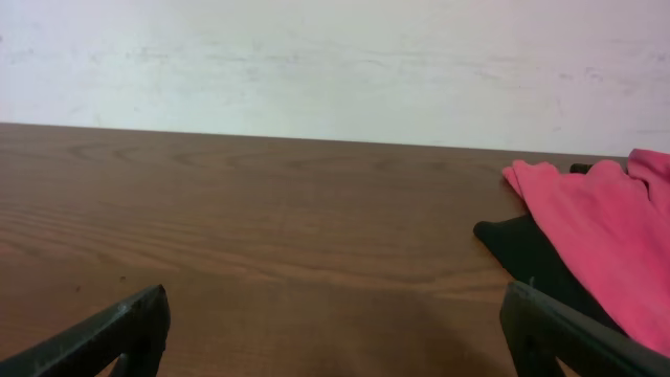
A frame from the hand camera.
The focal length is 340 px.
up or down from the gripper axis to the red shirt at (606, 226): down
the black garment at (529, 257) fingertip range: 32.4 cm
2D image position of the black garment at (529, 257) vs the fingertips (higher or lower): higher
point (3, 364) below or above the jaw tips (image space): below
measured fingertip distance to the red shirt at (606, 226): 41.8 cm
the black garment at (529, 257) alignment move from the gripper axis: right: 20.0 cm and down: 13.7 cm
